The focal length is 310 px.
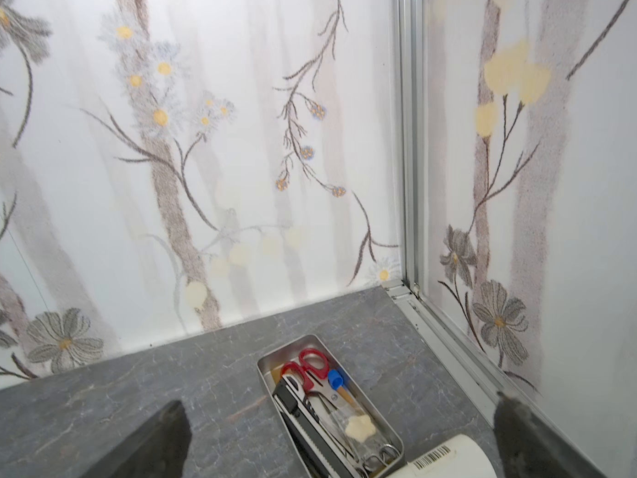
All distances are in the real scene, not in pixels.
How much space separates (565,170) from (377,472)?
0.315 metres

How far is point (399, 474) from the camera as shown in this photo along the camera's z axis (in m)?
0.248

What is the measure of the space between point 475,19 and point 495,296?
32.1cm

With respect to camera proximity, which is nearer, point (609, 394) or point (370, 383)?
point (609, 394)

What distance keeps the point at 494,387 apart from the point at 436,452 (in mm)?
170

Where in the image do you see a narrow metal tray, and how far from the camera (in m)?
[389,434], 0.305 m

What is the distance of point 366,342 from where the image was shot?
448 mm

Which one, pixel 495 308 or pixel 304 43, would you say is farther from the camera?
pixel 304 43

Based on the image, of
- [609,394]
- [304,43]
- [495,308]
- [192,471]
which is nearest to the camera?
[609,394]

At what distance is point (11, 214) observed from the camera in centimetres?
46.5

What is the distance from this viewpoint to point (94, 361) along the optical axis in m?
0.542

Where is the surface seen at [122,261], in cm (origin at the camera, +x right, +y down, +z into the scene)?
(-30.4, 3.2, 51.2)

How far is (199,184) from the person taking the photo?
19.87 inches

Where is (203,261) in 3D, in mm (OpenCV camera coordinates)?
(-191, 36, 539)

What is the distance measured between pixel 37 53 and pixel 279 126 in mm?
307

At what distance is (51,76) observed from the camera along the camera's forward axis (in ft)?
1.403

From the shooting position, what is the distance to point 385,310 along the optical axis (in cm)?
50.8

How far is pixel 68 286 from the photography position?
1.657ft
